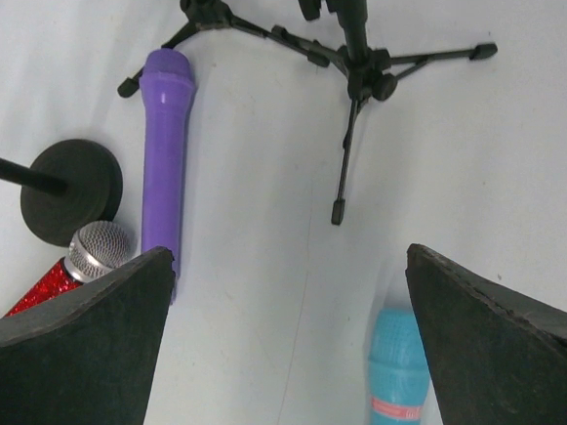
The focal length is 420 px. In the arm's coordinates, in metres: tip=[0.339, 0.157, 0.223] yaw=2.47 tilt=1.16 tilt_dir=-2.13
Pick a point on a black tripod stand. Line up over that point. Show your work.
Black tripod stand: at (363, 63)
Going straight down, the gripper lands at: (351, 290)
Gap right in the image ≈ 0.024 m
Gap up in the image ≈ 0.157 m
Image right, in the arm's axes = (cos(yaw), sin(yaw)) = (cos(2.47), sin(2.47)) = (-0.783, 0.622)
Image up, in the arm's axes = (-sin(yaw), cos(yaw)) = (-0.622, -0.783)
Move = gap right × image right + gap up × image up = 0.024 × (-0.783, 0.622) + 0.157 × (-0.622, -0.783) = (-0.116, -0.108) m
Goal = tip + move = (0.339, 0.157) + (-0.116, -0.108) = (0.223, 0.049) m
Distance to move = √((-0.116)² + (-0.108)²) = 0.158 m
Lined up before moving (within 0.02 m)? 0.158 ≥ 0.02, so no
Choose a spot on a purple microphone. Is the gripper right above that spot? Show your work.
Purple microphone: at (167, 81)
Going straight down, the gripper lands at: (351, 290)
Gap right in the image ≈ -0.151 m
Gap up in the image ≈ 0.182 m
Image right, in the arm's axes = (cos(yaw), sin(yaw)) = (cos(2.47), sin(2.47)) = (-0.783, 0.622)
Image up, in the arm's axes = (-sin(yaw), cos(yaw)) = (-0.622, -0.783)
Move = gap right × image right + gap up × image up = -0.151 × (-0.783, 0.622) + 0.182 × (-0.622, -0.783) = (0.005, -0.236) m
Goal = tip + move = (0.339, 0.157) + (0.005, -0.236) = (0.344, -0.079) m
Distance to move = √(0.005² + (-0.236)²) = 0.236 m
Lined up (within 0.02 m)? 0.236 ≥ 0.02, so no
